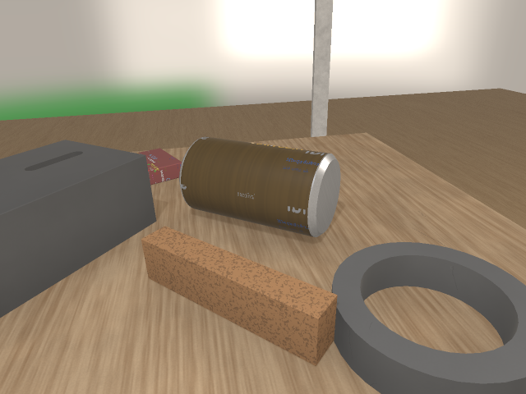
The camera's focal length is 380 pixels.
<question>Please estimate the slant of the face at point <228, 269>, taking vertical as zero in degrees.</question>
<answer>90</answer>
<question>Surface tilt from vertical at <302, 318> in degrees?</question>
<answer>0</answer>
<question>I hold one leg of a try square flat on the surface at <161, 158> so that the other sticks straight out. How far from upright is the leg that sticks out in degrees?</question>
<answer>0</answer>
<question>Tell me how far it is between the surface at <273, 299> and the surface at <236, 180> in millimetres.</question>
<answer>121</answer>
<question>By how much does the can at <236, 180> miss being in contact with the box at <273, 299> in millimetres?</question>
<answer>55</answer>
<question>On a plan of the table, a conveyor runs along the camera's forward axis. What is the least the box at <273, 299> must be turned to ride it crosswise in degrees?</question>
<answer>35</answer>
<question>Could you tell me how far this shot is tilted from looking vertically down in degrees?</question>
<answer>65</answer>
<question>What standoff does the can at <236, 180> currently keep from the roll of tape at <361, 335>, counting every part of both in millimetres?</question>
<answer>43</answer>
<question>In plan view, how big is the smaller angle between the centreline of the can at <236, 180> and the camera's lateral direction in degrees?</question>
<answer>27</answer>
